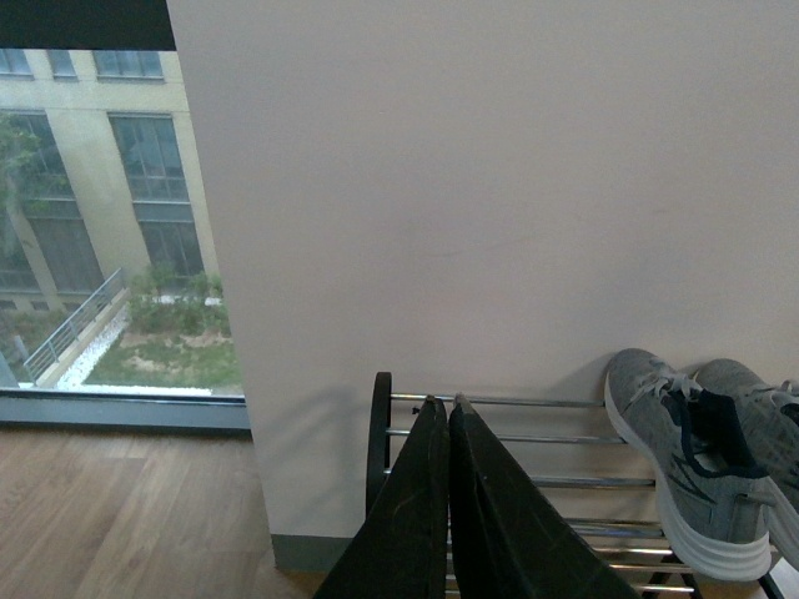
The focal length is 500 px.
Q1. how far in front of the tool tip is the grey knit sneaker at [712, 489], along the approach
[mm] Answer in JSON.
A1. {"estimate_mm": 196}

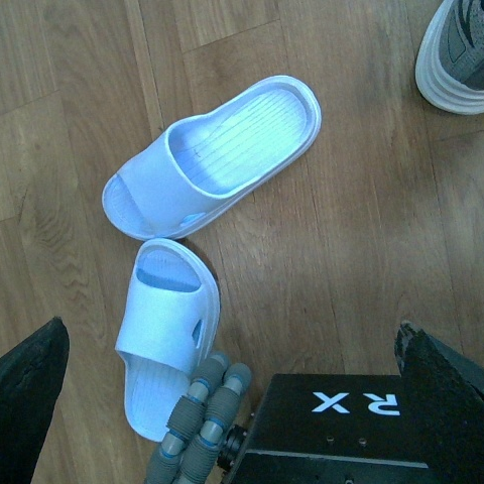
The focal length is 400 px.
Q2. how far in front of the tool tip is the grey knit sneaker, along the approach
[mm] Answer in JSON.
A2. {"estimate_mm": 224}

